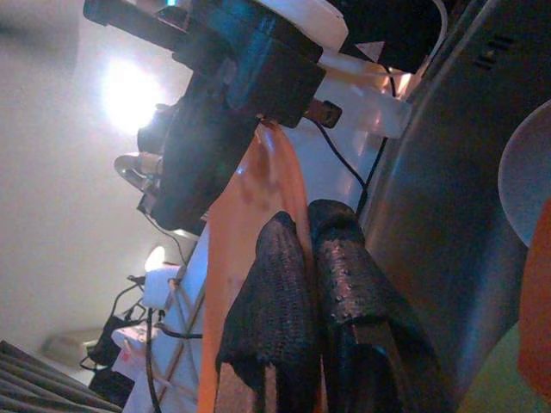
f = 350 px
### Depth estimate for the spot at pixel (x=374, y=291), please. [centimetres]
6.3 cm

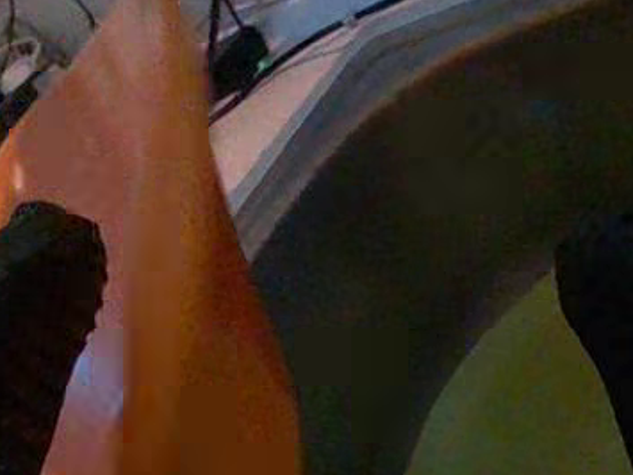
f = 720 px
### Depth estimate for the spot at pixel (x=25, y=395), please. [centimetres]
7.6 cm

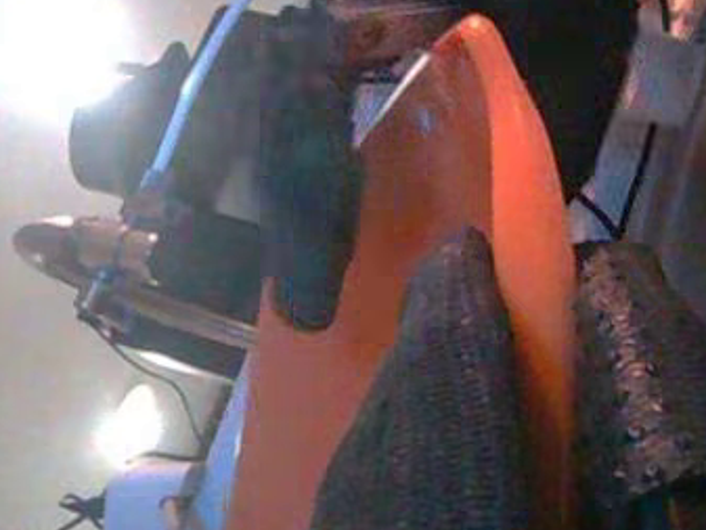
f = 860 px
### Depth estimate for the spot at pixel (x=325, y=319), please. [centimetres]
17.2 cm

